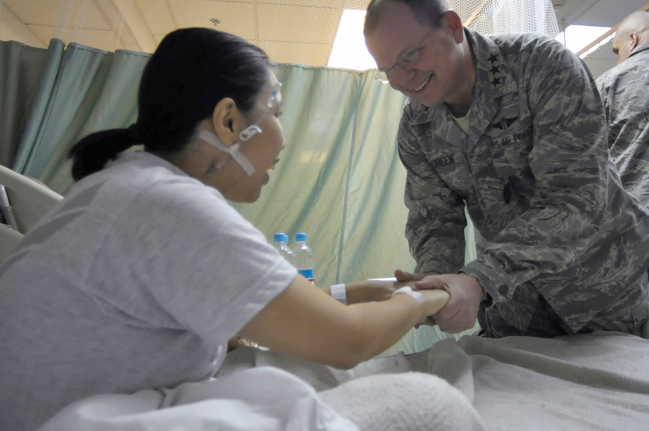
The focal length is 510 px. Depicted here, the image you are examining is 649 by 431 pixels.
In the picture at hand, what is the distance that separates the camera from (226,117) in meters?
1.03

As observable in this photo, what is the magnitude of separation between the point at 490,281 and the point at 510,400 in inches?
13.2

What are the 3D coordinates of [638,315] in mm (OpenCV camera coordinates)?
(999, 317, 1563)

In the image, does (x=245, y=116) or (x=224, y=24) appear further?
(x=224, y=24)

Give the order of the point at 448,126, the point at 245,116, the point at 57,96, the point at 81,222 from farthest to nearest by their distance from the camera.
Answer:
the point at 57,96, the point at 448,126, the point at 245,116, the point at 81,222

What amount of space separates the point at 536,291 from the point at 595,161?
1.50 ft

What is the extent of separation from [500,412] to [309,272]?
1172 mm

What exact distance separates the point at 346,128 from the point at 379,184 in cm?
33

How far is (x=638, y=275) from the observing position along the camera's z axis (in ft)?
4.95

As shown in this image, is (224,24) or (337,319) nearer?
(337,319)

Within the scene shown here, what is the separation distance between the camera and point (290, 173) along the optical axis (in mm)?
2523

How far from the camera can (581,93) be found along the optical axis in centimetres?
142

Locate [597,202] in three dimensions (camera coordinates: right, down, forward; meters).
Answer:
(0.75, -0.04, 1.35)

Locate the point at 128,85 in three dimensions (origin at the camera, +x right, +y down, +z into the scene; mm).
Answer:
(-898, -600, 2385)

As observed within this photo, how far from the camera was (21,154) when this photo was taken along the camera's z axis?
2181 millimetres

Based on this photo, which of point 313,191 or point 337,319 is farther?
point 313,191

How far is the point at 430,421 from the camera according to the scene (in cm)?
68

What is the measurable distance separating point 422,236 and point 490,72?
0.59m

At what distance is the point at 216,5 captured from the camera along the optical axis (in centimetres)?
258

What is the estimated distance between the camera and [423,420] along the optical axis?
676 mm

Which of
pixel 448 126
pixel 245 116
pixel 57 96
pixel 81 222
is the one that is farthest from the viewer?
pixel 57 96

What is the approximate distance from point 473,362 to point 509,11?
1958mm

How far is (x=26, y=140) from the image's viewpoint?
2.19m
